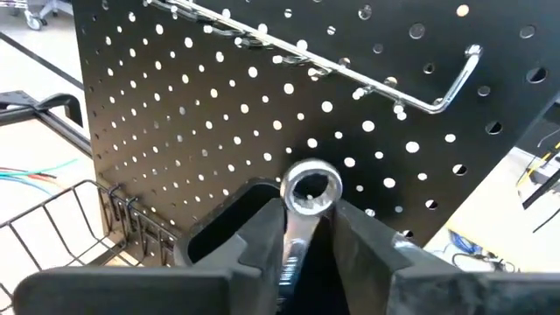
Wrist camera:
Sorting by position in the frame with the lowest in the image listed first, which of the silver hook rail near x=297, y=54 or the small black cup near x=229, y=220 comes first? The small black cup
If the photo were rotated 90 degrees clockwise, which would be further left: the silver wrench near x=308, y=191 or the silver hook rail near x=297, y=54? The silver wrench
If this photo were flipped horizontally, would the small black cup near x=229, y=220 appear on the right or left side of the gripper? Right
